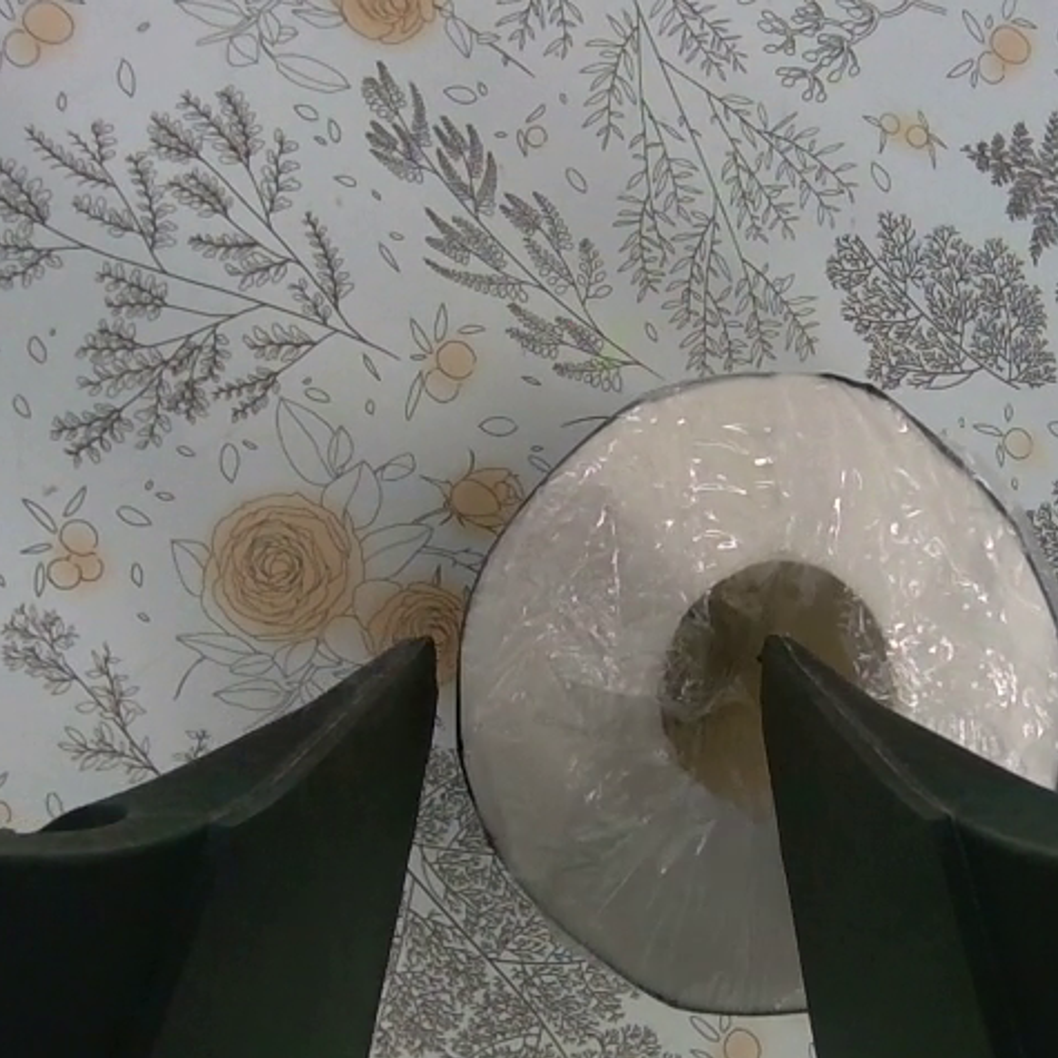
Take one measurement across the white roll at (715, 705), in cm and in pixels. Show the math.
Real span ≈ 9.8 cm
Edges: (519, 880), (974, 477)
Apparent span = √((974 - 519)² + (880 - 477)²) = 608 px
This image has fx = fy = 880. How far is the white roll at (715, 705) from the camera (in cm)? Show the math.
Distance from the camera = focal length × real span / apparent span = 880 × 9.8 / 608 = 14.2 cm
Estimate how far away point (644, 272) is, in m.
0.24
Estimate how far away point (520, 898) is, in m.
0.23
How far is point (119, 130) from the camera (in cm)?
23.0
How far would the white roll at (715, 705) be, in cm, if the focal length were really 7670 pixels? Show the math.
Distance from the camera = focal length × real span / apparent span = 7670 × 9.8 / 608 = 123.6 cm
